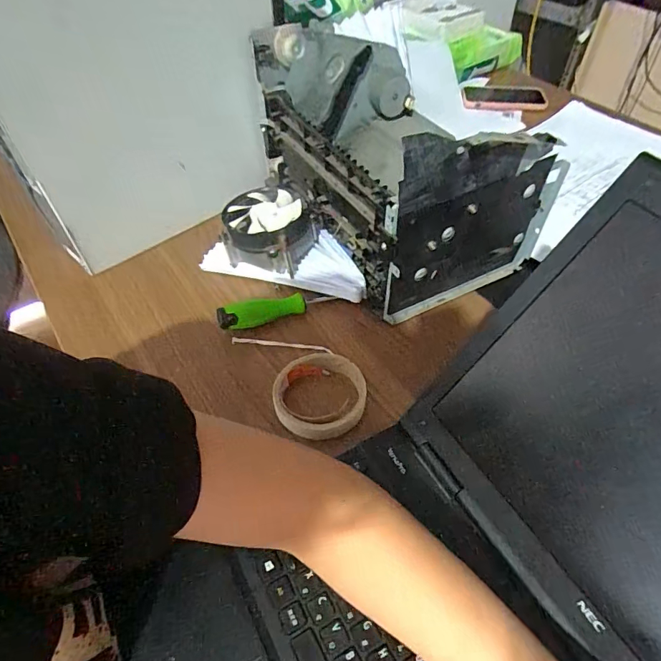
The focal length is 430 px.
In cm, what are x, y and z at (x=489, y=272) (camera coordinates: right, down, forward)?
(19.3, -6.8, 52.8)

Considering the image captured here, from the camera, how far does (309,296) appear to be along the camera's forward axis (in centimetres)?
51.5

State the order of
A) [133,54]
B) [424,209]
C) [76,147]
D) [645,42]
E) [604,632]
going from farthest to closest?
[645,42] > [76,147] > [133,54] > [424,209] > [604,632]

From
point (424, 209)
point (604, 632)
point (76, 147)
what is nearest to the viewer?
point (604, 632)

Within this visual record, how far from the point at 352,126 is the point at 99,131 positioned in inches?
12.45

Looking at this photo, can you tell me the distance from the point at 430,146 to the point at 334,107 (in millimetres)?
292

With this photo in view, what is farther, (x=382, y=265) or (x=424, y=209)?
(x=382, y=265)

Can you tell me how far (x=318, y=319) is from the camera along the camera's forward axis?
0.51 meters

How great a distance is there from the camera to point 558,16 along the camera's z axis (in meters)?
1.83

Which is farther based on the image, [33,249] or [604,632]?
[33,249]

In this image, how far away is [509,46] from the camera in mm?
944

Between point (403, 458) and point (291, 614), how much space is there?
0.476 ft

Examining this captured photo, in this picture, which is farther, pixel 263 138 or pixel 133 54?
pixel 263 138

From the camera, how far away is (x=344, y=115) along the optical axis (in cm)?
62.8

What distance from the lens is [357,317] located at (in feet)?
1.63

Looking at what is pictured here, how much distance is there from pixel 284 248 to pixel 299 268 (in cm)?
4.5

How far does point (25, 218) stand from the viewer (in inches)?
22.44

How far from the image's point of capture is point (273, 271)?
1.716 feet

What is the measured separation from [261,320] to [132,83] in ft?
0.89

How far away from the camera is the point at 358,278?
49.7cm

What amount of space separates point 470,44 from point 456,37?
0.101 feet

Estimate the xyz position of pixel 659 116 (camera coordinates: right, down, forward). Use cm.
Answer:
(117.9, -75.7, 161.4)

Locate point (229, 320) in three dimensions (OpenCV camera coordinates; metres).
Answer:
(-0.108, -0.009, 0.473)
